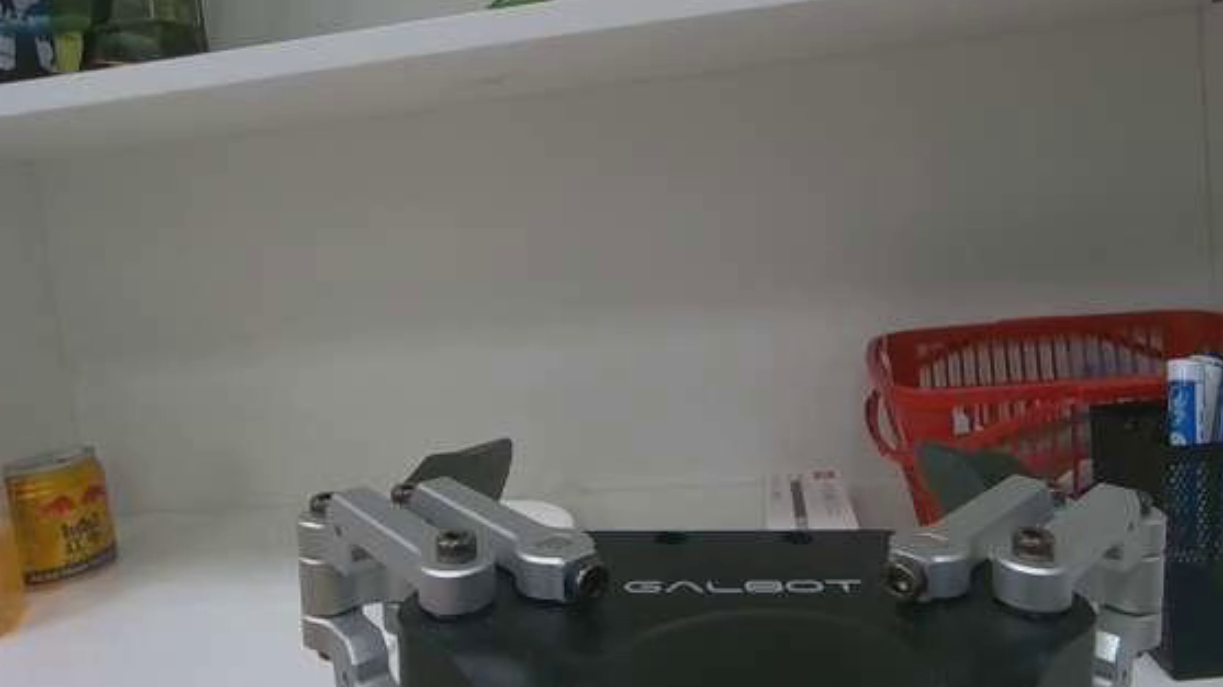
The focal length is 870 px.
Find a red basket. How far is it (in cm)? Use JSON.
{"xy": [1011, 387], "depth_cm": 46.7}
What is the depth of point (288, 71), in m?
0.46
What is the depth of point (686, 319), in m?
0.68
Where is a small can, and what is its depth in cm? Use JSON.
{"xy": [60, 503], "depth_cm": 62.8}
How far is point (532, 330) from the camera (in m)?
0.70
